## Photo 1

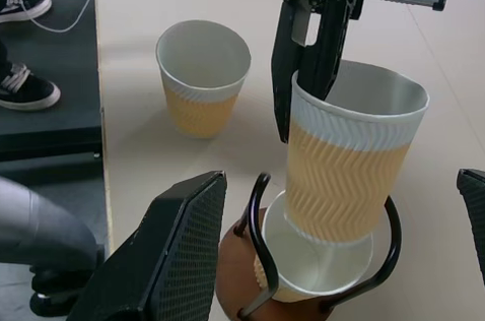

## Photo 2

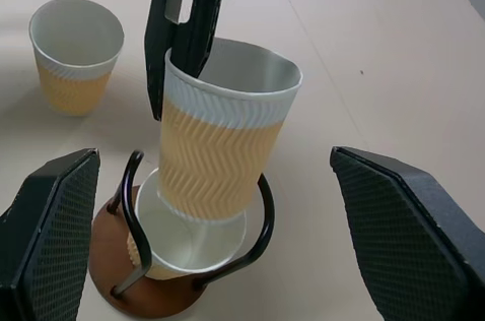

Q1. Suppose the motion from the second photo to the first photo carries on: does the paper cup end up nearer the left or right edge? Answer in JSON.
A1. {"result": "right"}

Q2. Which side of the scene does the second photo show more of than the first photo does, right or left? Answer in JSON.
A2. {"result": "right"}

